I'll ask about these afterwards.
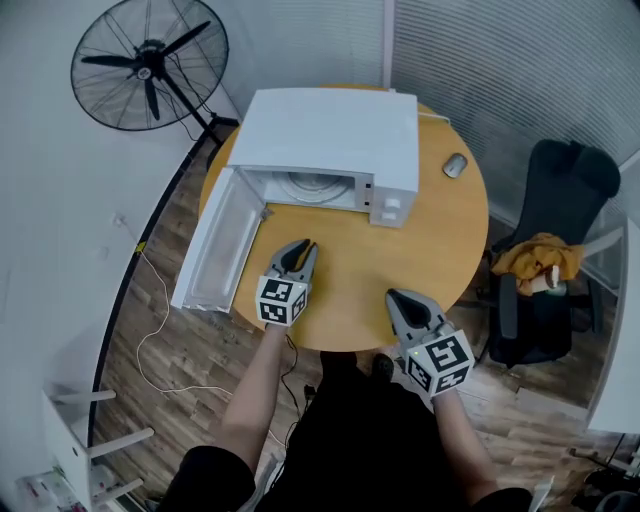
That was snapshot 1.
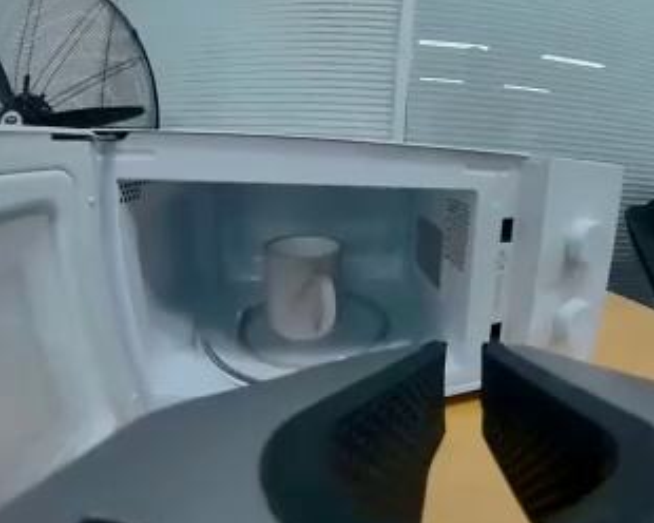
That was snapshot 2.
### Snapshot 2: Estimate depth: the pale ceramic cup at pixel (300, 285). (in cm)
33.0 cm.

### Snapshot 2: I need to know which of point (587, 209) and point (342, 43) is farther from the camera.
Point (342, 43).

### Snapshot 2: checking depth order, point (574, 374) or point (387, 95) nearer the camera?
Point (574, 374).

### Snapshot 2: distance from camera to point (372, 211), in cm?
49.0 cm.

